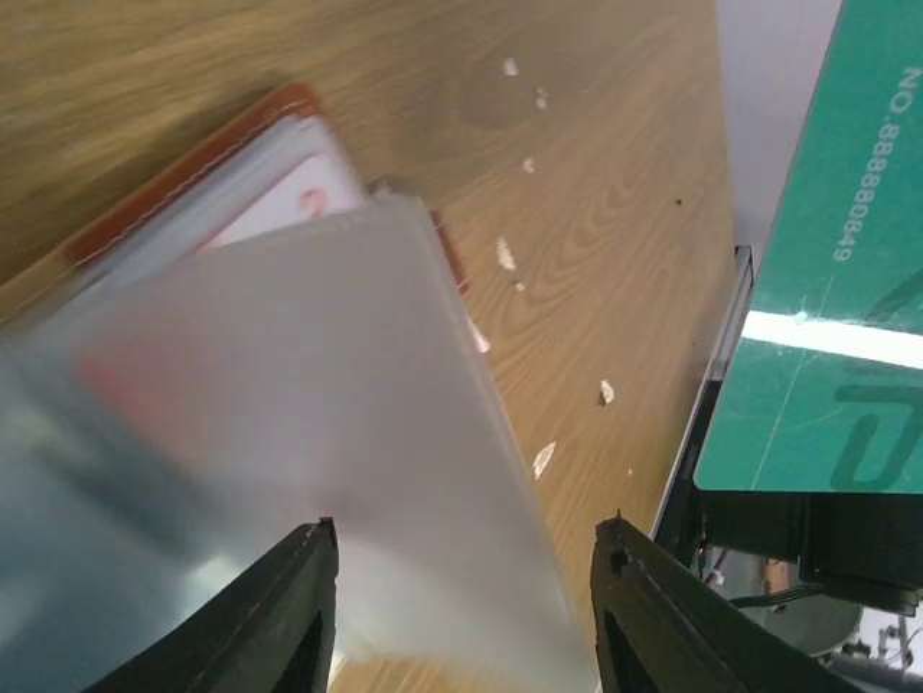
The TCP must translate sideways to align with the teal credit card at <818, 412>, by 6.2 cm to the right.
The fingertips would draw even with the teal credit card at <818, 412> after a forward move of 1.2 cm.
